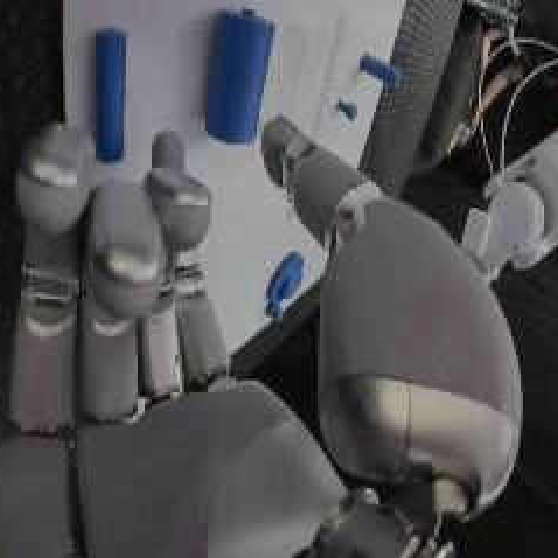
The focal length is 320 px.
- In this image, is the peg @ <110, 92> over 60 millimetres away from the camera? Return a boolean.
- true
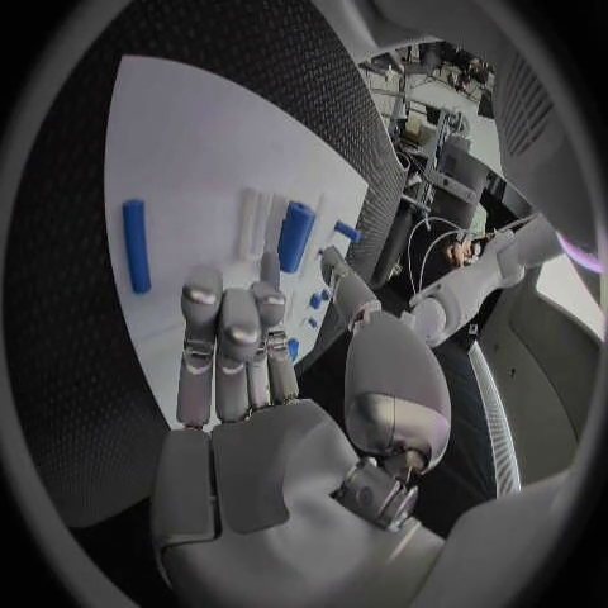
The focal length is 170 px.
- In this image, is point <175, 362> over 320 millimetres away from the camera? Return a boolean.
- false
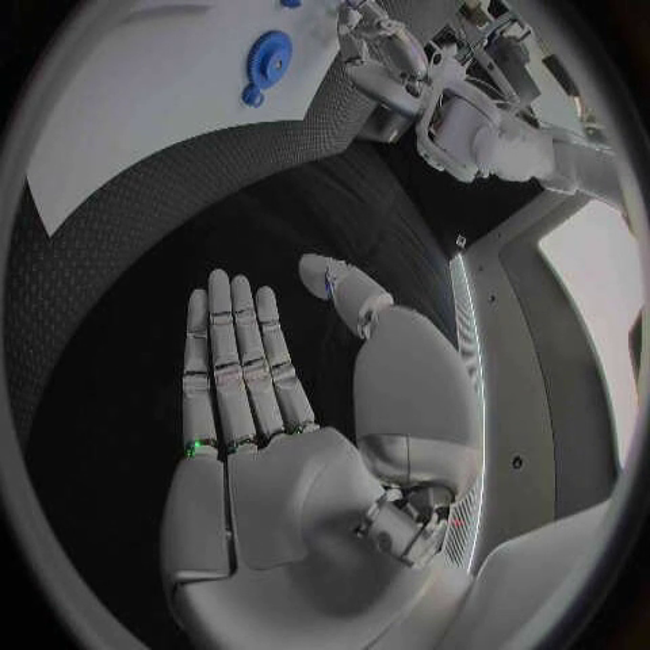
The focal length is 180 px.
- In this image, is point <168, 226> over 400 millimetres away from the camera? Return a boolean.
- false
